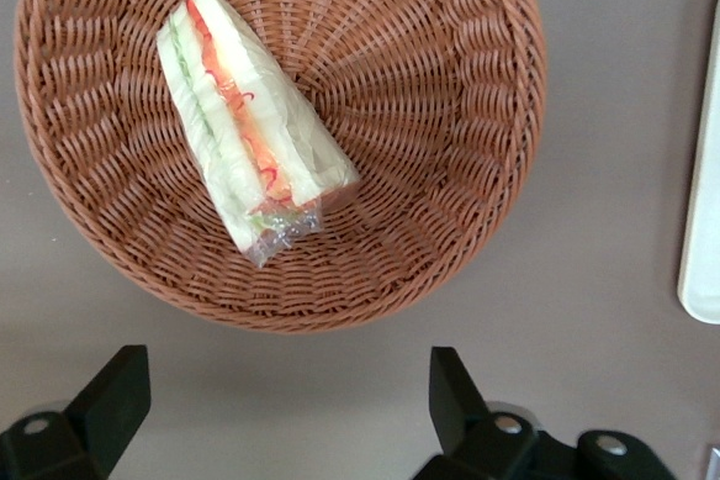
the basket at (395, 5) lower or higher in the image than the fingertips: Higher.
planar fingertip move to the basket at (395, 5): Right: 2.1 inches, up: 5.7 inches.
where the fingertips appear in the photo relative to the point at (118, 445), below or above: Above.
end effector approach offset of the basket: 5.7 inches.
